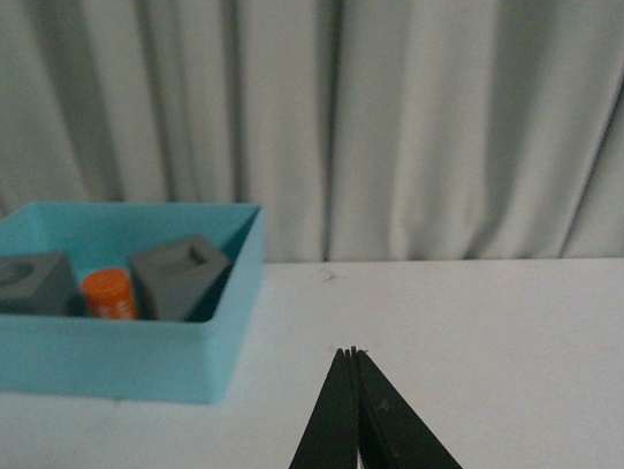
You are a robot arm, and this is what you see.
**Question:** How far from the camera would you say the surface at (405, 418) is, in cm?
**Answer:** That's 7.5 centimeters.

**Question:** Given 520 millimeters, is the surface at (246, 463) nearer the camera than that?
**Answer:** Yes

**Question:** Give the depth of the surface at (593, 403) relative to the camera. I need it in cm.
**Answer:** About 41.7 centimeters from the camera.

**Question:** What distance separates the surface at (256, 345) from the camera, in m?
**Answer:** Maybe 0.484 meters.

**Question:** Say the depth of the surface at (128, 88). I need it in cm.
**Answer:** The surface at (128, 88) sits about 50.6 centimeters away.

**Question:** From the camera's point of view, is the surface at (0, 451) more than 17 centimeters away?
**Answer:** Yes

